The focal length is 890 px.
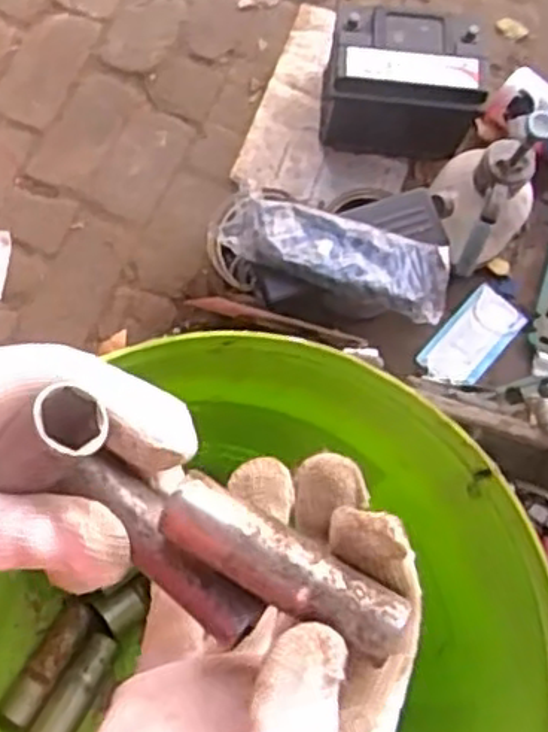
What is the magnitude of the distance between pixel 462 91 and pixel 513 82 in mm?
147

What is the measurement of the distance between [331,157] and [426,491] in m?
1.08

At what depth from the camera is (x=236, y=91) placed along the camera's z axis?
1.49 m

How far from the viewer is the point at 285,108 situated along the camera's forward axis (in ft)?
4.81

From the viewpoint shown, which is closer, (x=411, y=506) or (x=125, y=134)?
(x=411, y=506)

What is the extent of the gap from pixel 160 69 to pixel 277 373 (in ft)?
3.94

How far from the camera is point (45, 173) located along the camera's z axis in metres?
1.39

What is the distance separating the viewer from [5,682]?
544 mm

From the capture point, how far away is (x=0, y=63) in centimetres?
143.7

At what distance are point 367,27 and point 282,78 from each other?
0.21m

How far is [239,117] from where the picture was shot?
1.47 metres

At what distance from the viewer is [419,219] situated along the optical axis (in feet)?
4.00

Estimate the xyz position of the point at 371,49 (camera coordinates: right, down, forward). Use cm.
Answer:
(14.4, -46.6, 130.7)

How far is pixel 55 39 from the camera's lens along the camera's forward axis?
145.9 centimetres

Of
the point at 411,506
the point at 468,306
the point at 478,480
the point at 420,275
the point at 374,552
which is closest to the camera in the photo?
the point at 374,552

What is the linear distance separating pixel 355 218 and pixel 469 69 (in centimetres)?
30.5

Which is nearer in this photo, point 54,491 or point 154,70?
point 54,491

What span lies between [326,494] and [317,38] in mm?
1354

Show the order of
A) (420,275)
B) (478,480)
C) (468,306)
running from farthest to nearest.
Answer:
(468,306)
(420,275)
(478,480)

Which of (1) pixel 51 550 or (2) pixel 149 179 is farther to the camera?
(2) pixel 149 179

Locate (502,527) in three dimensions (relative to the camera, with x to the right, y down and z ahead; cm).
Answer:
(9.8, 6.9, 39.3)

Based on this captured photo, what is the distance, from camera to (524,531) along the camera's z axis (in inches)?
15.05

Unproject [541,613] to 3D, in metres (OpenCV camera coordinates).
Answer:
(0.109, 0.101, 0.378)
